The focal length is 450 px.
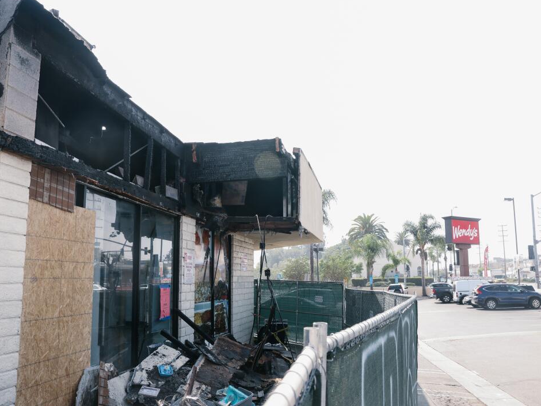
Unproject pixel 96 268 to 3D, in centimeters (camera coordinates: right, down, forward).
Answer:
(-237, 89, 622)

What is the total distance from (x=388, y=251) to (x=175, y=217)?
54.8 metres

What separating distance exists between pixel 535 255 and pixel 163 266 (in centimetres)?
3625

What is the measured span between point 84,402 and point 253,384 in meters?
2.99

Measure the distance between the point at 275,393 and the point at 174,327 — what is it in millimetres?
7510

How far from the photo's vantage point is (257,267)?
1278 inches

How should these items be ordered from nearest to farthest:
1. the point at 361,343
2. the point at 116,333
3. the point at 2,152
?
the point at 361,343, the point at 2,152, the point at 116,333

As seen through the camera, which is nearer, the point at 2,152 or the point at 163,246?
the point at 2,152

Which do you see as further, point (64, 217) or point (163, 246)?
point (163, 246)

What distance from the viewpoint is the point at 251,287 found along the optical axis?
42.9 feet

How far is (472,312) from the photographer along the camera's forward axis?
23955mm

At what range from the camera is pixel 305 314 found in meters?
12.6

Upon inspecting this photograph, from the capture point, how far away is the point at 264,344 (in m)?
8.86

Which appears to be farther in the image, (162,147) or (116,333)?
(162,147)

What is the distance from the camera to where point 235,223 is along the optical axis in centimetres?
1016

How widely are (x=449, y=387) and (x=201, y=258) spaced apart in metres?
5.52

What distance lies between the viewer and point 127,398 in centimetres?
616

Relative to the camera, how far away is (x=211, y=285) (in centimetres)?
1009

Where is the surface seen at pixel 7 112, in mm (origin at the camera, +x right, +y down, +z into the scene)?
(-2555, -876, 4489)

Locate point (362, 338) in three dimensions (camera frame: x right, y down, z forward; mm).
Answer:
(487, 720, 2346)

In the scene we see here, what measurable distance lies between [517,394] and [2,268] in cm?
795

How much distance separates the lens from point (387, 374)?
3.13 m

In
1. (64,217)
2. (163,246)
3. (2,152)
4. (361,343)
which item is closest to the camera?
(361,343)
